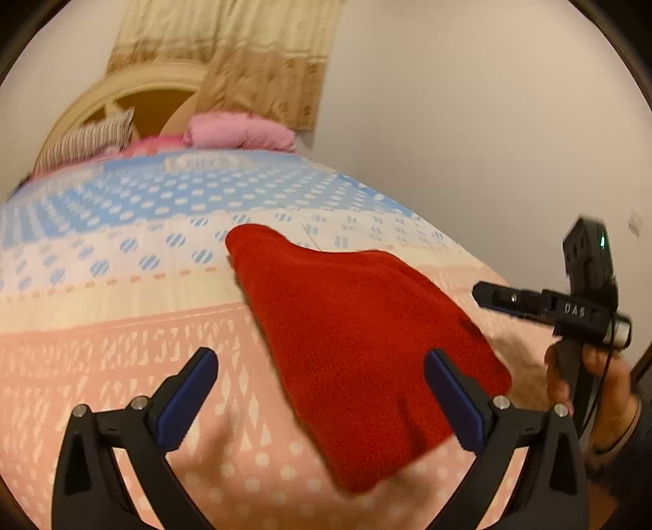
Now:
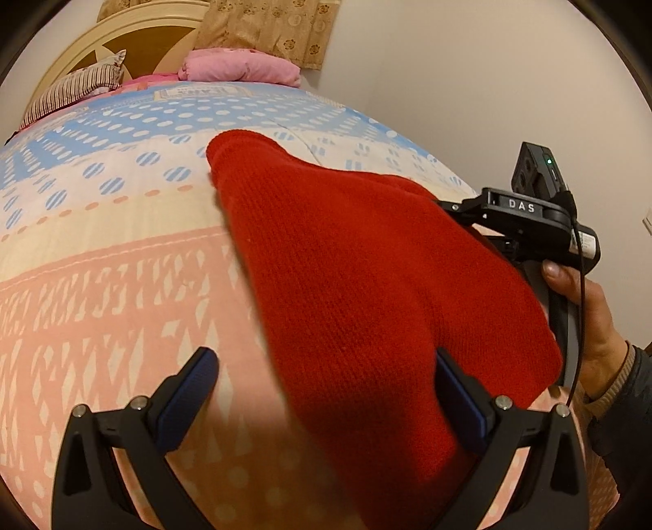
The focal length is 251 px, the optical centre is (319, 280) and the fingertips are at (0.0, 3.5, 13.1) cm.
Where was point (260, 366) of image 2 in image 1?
[276, 391]
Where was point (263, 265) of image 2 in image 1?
[277, 331]
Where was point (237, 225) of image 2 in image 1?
[256, 303]
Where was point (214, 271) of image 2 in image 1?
[241, 333]
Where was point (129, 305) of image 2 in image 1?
[183, 355]
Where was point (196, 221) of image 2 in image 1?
[223, 298]
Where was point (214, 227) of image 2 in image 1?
[237, 302]
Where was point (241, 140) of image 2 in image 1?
[253, 235]
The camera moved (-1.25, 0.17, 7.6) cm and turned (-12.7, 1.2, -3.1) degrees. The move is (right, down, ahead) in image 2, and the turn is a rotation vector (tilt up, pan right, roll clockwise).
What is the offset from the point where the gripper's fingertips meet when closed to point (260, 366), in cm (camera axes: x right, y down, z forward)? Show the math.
Same point in image 1: (276, 391)
Lens distortion: too large to triangulate
Depth ≈ 11.2 cm
Right of the camera ≈ -2.8 cm
Down from the camera ≈ 4.1 cm
Offset = (right, down, depth) - fingertips = (-2.8, 4.1, 11.2) - (0.0, 3.5, 13.1) = (-2.8, 0.6, -1.9) cm
Would closing now pinch that exact spot? maybe
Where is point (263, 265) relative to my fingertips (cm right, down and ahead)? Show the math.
Same point in image 1: (277, 331)
Lens distortion: small
Corrected for the turn = (277, 331) rotated by (12.7, -1.2, 3.1) degrees = (271, 272)
Shift in x = 271 - 263 = 8 px, too small to triangulate
Depth ≈ 11.1 cm
Right of the camera = (x - centre x) · depth / focal length = (263 - 319) · 11.1 / 251 = -2.5 cm
Down from the camera = (y - centre y) · depth / focal length = (265 - 280) · 11.1 / 251 = -0.7 cm
Offset = (right, down, depth) - fingertips = (-2.5, -0.7, 11.1) - (0.0, 3.5, 13.1) = (-2.5, -4.2, -2.0) cm
Would closing now pinch that exact spot? no
